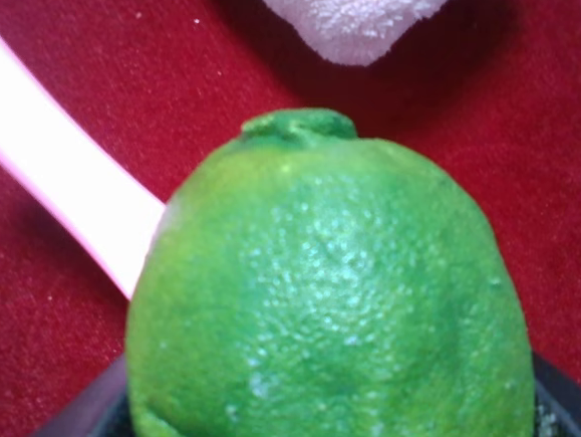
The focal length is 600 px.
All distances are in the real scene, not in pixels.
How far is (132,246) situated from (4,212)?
0.250 feet

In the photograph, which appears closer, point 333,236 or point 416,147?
point 333,236

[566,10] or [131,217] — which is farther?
[566,10]

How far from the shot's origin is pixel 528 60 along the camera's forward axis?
22.3cm

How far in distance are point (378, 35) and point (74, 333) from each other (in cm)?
12.2

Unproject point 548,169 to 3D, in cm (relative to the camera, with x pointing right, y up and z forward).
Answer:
(9.2, 1.8, 21.7)

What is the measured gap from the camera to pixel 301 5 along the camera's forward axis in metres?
0.17

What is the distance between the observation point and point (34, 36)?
194 millimetres

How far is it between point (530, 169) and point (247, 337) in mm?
168

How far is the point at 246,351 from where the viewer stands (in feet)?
0.25

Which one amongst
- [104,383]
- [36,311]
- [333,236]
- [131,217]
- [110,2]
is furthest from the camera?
[110,2]

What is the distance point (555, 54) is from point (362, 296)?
7.32 inches

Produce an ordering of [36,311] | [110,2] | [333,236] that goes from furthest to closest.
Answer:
[110,2]
[36,311]
[333,236]

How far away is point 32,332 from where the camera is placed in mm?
179

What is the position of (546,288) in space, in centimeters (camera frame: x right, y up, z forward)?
(8.9, -2.4, 21.0)

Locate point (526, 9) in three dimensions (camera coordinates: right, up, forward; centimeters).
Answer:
(8.8, 7.7, 22.7)

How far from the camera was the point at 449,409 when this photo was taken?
80mm

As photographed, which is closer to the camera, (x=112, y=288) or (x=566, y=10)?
(x=112, y=288)

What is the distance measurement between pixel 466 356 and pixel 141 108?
144 millimetres

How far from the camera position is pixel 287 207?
0.08m

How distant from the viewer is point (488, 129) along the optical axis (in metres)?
0.22

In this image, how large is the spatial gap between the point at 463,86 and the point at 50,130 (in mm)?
145

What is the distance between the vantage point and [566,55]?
227 mm
